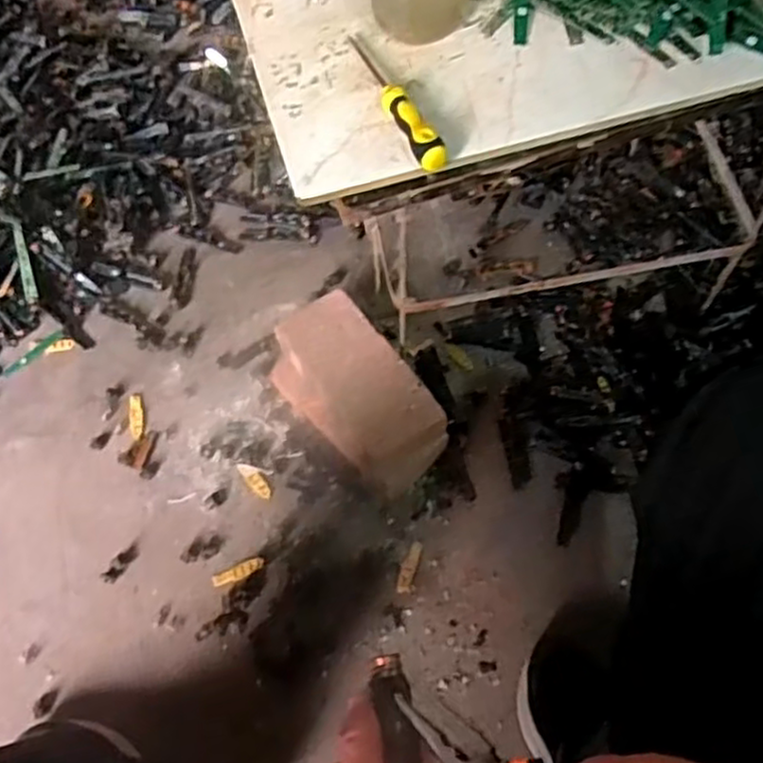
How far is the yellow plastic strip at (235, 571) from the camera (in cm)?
85.8
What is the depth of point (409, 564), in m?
0.841
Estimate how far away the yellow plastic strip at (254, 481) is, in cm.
90.5
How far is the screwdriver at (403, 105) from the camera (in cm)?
54.5
